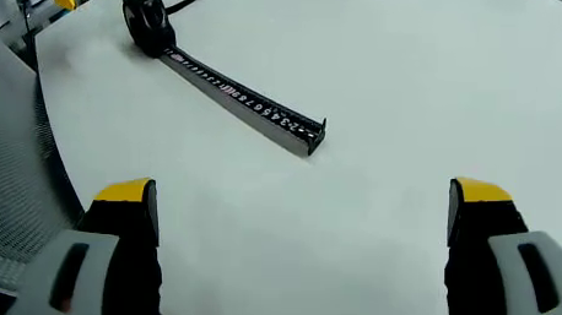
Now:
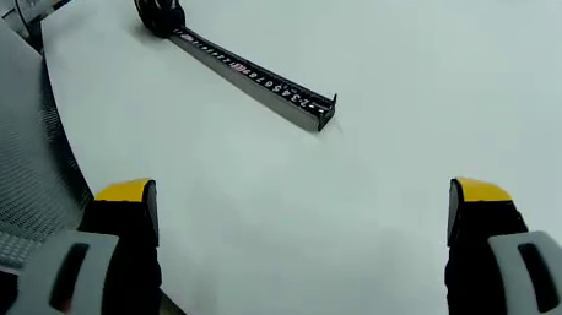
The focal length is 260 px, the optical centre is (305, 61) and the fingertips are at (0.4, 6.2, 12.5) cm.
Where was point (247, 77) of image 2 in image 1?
[236, 100]
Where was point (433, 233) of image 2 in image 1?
[429, 243]
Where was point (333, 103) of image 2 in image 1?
[322, 127]
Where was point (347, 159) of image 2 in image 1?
[338, 182]
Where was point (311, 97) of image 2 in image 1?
[300, 121]
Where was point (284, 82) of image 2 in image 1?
[273, 106]
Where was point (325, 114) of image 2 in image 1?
[315, 139]
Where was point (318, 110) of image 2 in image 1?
[307, 135]
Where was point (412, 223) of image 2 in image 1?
[408, 233]
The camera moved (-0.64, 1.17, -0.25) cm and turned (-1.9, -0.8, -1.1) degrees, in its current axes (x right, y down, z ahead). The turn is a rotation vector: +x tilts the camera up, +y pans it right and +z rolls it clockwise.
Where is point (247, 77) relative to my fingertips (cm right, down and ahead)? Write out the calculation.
Match in image 1: (236, 100)
Lens distortion: small
With the camera's turn undone = (236, 100) rotated by (1.9, 0.8, 1.1) degrees = (240, 90)
Disparity in y = 90 − 77 = 13 px
Pixels from centre = 90 − 61 = 29 px
Depth = (focal length × move down − pixels from centre × move ahead) ÷ disparity = (260 × 1.17 − 29 × (-0.25)) ÷ 13 = (304.2 − (-7.25)) ÷ 13 = 311.45 ÷ 13 = 24.0 cm
Right of the camera ≈ -5.5 cm
Down from the camera ≈ 1.5 cm
Offset = (right, down, depth) − fingertips = (-5.5, 1.5, 24.0) − (0.4, 6.2, 12.5) = (-5.9, -4.7, 11.5) cm
Between the fingers? no
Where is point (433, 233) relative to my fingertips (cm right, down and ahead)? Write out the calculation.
Match in image 1: (429, 243)
Lens distortion: too large to triangulate
Depth ≈ 13.1 cm
Right of the camera ≈ 8.6 cm
Down from the camera ≈ 11.6 cm
Offset = (right, down, depth) − fingertips = (8.6, 11.6, 13.1) − (0.4, 6.2, 12.5) = (8.2, 5.4, 0.6) cm
Between the fingers? no
